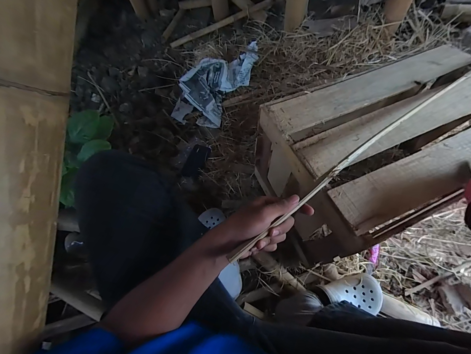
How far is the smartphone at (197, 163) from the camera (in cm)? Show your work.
Opposite edges: (204, 145), (187, 177)
Actual size parallel to the image plane ≈ 15.2 cm
Size in pixels = √((204 − 187)² + (177 − 145)²) = 36 px
Focal length ≈ 220 px
Depth = focal length × actual size / size in pixels = 220 × 15.2 / 36 = 92.9 cm
